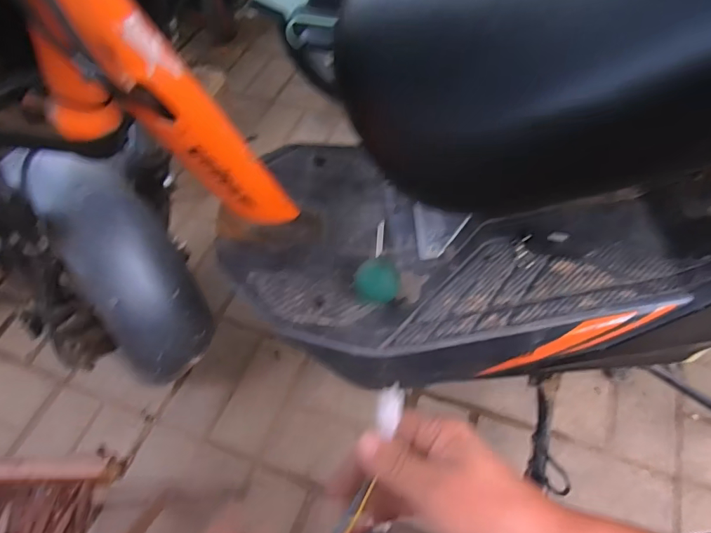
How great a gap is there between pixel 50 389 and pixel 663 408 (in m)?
1.039

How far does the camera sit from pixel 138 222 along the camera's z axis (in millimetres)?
548

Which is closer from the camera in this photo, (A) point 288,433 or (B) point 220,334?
(A) point 288,433

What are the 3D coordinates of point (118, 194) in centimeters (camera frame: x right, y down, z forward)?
(-28.4, -8.7, 54.9)

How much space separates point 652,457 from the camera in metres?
0.635

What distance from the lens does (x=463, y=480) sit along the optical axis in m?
0.239

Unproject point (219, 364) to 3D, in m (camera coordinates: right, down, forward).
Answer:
(-0.238, 0.173, 0.794)

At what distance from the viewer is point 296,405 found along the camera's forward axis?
75.2cm

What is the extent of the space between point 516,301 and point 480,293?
0.037 meters

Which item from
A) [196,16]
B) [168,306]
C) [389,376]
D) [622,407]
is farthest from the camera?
[196,16]

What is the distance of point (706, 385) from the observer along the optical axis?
689 mm

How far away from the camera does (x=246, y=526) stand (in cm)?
66.5

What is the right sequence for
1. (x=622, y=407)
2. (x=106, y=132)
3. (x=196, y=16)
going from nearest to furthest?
(x=106, y=132) < (x=622, y=407) < (x=196, y=16)

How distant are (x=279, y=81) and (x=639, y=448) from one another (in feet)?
3.844

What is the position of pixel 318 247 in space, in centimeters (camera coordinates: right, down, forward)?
(-4.1, -2.2, 49.7)

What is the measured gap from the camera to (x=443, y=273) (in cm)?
47.4

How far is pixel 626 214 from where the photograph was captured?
45.4 centimetres

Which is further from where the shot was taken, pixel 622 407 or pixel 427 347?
pixel 622 407

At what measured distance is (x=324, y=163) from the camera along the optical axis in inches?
22.75

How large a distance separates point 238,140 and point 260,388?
19.18 inches

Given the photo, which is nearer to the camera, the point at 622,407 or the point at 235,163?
the point at 235,163

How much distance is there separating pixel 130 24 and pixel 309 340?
0.993 ft

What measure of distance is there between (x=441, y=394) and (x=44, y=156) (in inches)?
25.51
